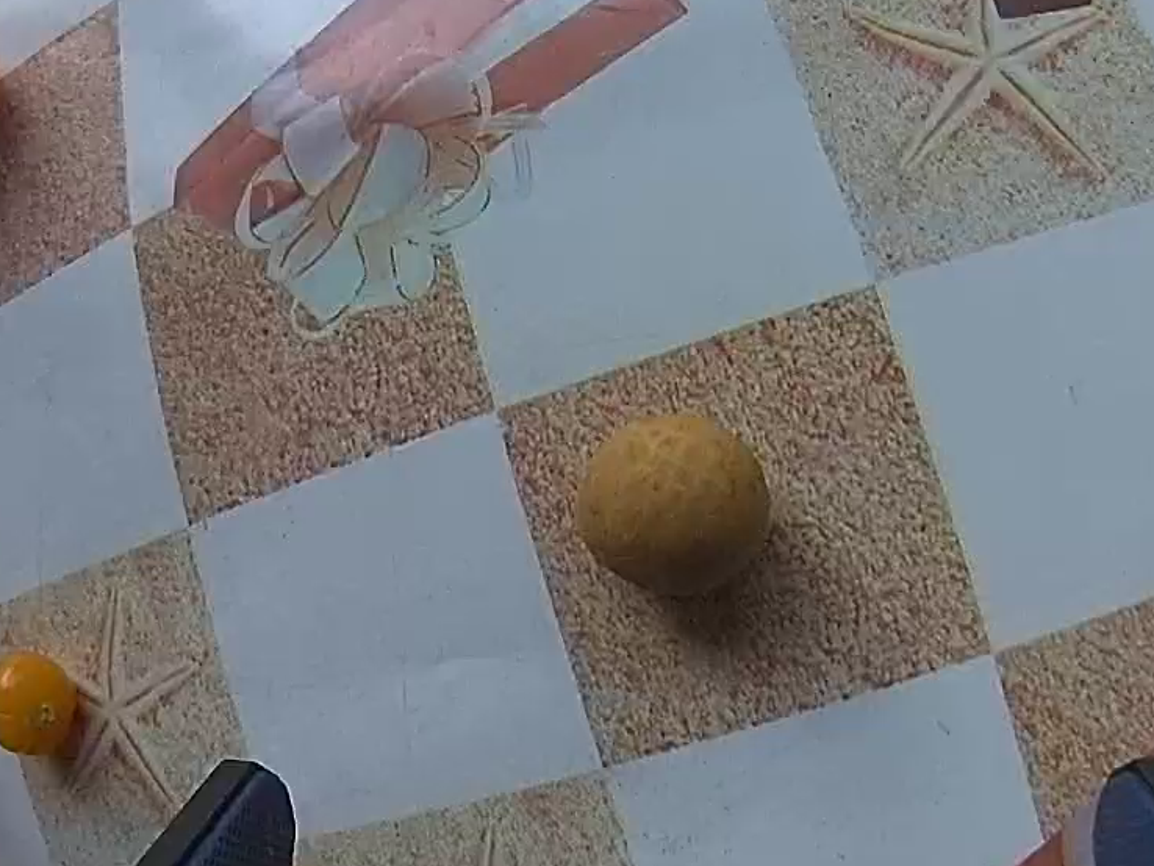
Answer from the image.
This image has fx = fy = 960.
I need the width of the tan round fruit at 676,511. Give it in inches. Round it. Just the number.
1
Figure out whether the yellow cherry tomato at 24,696 or the tan round fruit at 676,511 is nearer the camera.
tan round fruit
Estimate how far the yellow cherry tomato at 24,696 lies from the tan round fruit at 676,511 in the physical scene. Give it in inches. Round it. Just the number.
5
